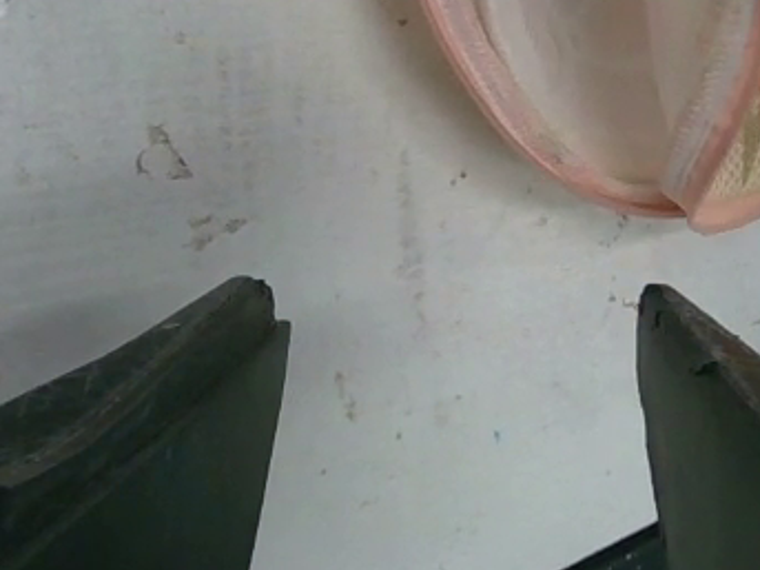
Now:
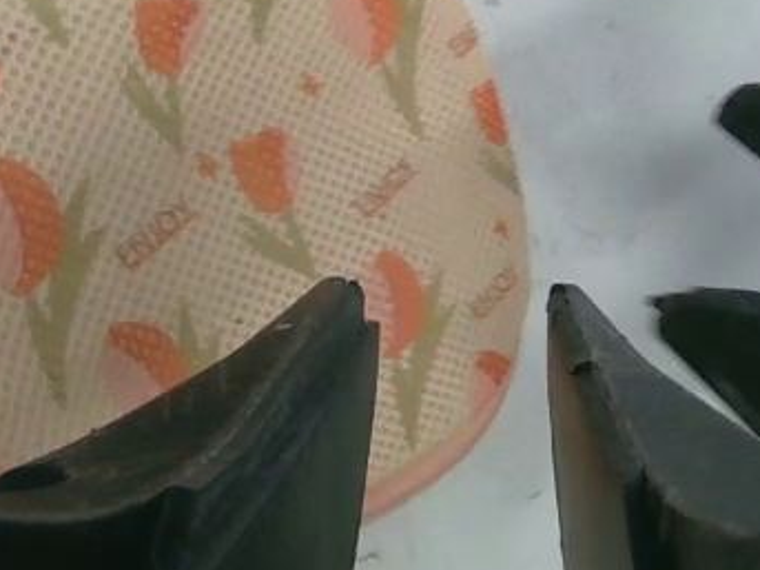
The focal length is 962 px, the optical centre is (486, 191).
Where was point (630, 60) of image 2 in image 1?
out of view
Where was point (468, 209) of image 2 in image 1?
out of view
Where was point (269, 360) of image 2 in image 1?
on the gripper
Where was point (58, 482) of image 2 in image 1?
on the gripper
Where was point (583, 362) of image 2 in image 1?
on the gripper
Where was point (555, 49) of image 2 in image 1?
out of view
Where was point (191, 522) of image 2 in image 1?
on the gripper
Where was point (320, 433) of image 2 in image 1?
on the gripper
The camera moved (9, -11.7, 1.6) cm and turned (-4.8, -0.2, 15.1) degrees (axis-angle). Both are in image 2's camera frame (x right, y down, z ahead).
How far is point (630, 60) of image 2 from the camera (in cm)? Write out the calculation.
In image 1: out of view, so can't triangulate
Estimated depth ≈ 37.5 cm
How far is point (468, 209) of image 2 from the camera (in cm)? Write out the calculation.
In image 1: out of view, so can't triangulate
Estimated depth ≈ 28.6 cm
